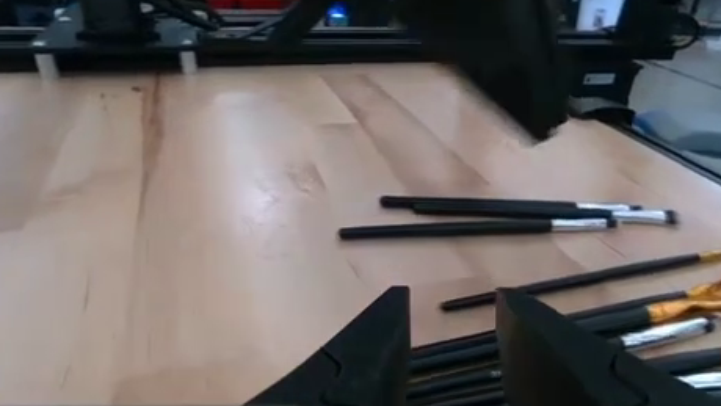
**In terms of distance to the camera, which is greater: the surface at (590, 235) or the surface at (588, 118)?**
surface at (588, 118)

**How far apart, point to point, are the surface at (590, 235) and the surface at (35, 85)? Measure in centimetres. Leave out the unit.**
41.9

**Compute the depth of the surface at (88, 248) in camera coordinates. Measure in centimetres. Leave out the unit.**
22.6

